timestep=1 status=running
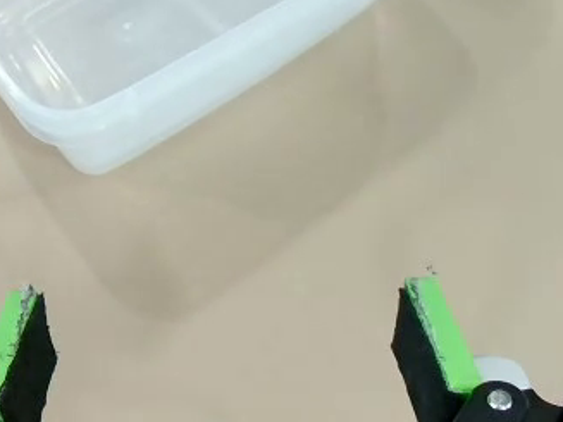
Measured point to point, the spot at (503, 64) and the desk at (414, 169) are 13.7 cm apart.
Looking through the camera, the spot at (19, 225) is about 38.8 cm away.
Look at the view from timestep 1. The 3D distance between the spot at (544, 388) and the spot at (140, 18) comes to 40.3 cm.
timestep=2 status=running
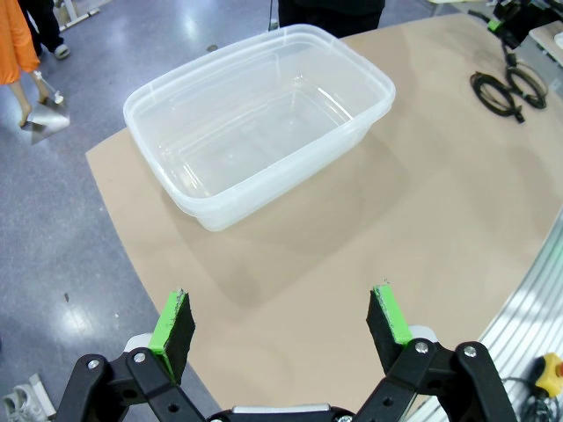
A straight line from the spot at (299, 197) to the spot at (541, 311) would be 63.8 cm long.
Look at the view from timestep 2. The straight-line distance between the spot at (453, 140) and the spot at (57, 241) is 162.9 cm.
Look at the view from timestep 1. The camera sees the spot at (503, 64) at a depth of 49.4 cm.
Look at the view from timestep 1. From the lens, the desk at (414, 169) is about 44.8 cm away.
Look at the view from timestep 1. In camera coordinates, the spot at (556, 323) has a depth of 42.6 cm.
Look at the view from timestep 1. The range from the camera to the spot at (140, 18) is 44.7 cm.
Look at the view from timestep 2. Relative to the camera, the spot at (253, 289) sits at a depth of 38.9 cm.
